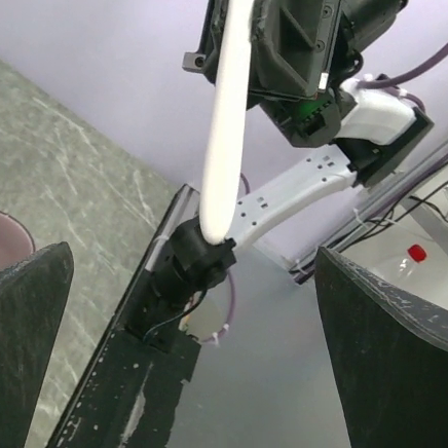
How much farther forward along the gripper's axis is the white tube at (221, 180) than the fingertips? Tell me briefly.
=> Looks like 0.039 meters.
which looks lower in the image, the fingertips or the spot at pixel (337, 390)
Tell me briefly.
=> The spot at pixel (337, 390) is lower in the image.
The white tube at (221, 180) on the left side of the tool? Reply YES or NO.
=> NO
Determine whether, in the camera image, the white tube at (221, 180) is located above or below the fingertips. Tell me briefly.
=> The white tube at (221, 180) appears above the fingertips in the camera image.
